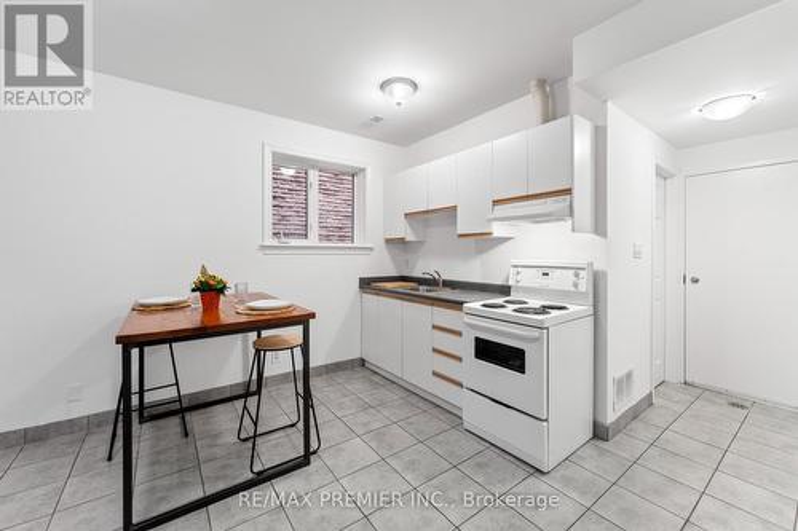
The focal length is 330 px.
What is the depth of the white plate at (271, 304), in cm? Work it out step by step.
Opposite edges: (244, 306), (293, 303)
Actual size: about 28.9 cm
Size in the image = sqrt((293 - 244)^2 + (306 - 303)^2) = 49 px
Distance = focal length * actual size / size in the image = 330 * 28.9 / 49 = 194.6 cm
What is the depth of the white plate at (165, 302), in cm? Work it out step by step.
Opposite edges: (134, 303), (188, 299)
Actual size: about 35.9 cm
Size in the image = sqrt((188 - 134)^2 + (303 - 299)^2) = 54 px
Distance = focal length * actual size / size in the image = 330 * 35.9 / 54 = 219.4 cm
